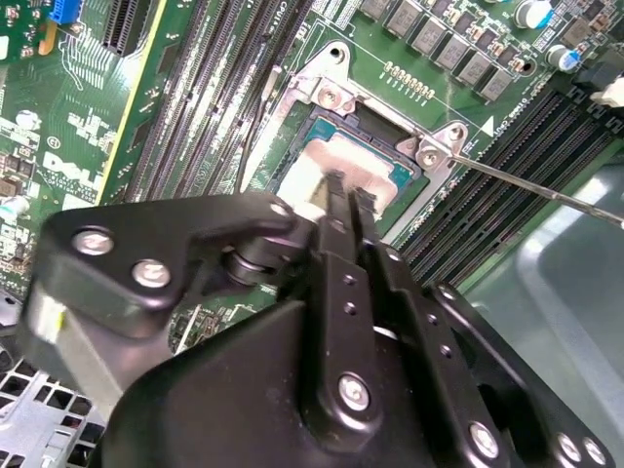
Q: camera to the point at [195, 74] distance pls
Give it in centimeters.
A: It's 14.0 centimeters away.
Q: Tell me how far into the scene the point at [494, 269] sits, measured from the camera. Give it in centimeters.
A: That's 18.9 centimeters.
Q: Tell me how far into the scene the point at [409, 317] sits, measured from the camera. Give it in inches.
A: It's about 3.7 inches away.
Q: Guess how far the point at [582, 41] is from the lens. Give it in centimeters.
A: About 13.3 centimeters from the camera.
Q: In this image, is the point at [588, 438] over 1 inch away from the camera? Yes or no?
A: yes
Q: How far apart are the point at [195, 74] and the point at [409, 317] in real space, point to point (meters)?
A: Straight line: 0.112 meters.
